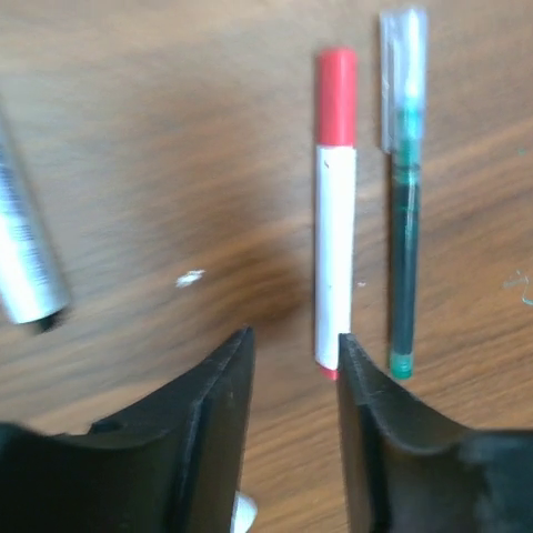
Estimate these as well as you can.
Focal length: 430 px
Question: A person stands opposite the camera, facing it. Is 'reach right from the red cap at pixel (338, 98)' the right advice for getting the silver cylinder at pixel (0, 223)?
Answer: Yes.

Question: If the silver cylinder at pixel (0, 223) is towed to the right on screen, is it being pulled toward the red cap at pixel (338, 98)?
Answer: Yes.

